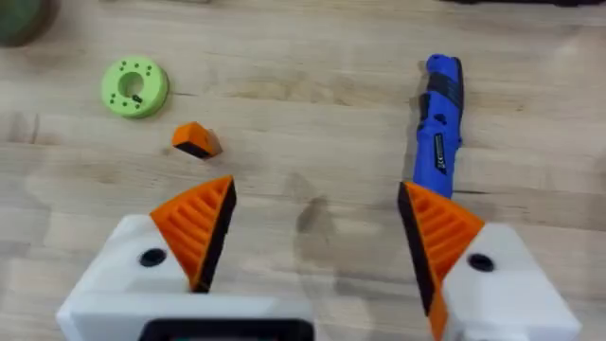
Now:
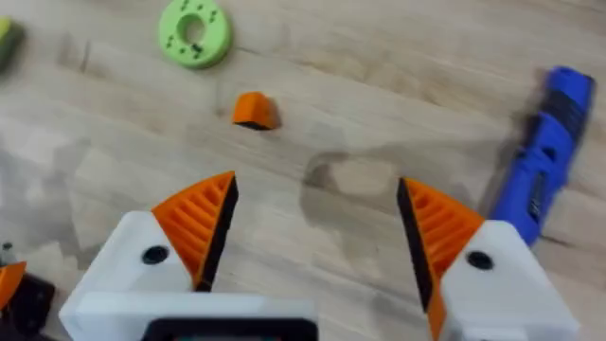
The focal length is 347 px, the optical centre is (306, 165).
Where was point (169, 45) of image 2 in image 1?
[112, 102]
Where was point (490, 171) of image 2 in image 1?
[404, 148]
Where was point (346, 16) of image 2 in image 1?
[260, 52]
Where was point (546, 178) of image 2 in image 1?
[443, 138]
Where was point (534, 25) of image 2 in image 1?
[407, 31]
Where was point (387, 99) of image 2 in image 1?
[308, 110]
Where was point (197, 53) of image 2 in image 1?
[138, 103]
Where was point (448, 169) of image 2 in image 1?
[371, 155]
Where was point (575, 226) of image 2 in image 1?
[485, 178]
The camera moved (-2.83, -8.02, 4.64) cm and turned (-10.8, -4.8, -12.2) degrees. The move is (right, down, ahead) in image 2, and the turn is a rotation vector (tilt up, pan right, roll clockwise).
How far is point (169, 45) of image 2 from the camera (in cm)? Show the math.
Match in image 1: (112, 102)
Lens distortion: small
With the camera's turn undone = (112, 102) rotated by (10.8, 4.8, 12.2) degrees = (162, -3)
Shift in y = -3 - 45 = -48 px
Pixels from centre = -3 - 165 = -168 px
Depth = (focal length · move down - pixels from centre · move ahead) / shift = (347 · (-8.02) - (-168) · 4.64) / (-48) = (-2782.94 - (-779.52)) / (-48) = -2003.42 / (-48) = 41.7 cm
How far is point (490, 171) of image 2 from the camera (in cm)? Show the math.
Match in image 1: (404, 148)
Lens distortion: small
With the camera's turn undone = (404, 148) rotated by (10.8, 4.8, 12.2) degrees = (447, 106)
Shift in y = 106 - 171 = -65 px
Pixels from centre = 106 - 165 = -59 px
Depth = (focal length · move down - pixels from centre · move ahead) / shift = (347 · (-8.02) - (-59) · 4.64) / (-65) = (-2782.94 - (-273.76)) / (-65) = -2509.18 / (-65) = 38.6 cm
